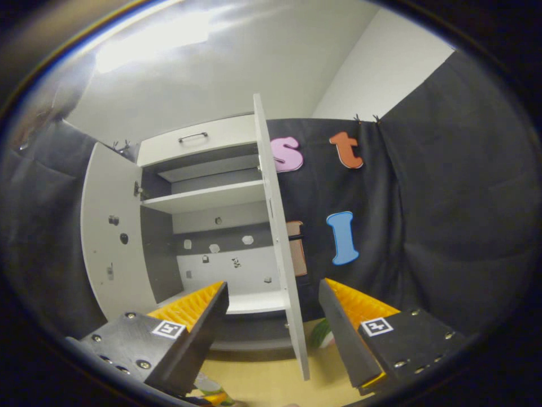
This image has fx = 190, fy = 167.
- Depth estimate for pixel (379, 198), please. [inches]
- It's about 36 in away.
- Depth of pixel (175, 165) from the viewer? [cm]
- Depth: 64 cm.
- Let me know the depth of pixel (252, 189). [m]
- Its depth is about 0.61 m.
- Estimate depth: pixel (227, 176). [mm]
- Around 847 mm.
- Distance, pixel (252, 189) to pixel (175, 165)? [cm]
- approx 34 cm
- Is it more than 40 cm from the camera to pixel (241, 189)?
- yes
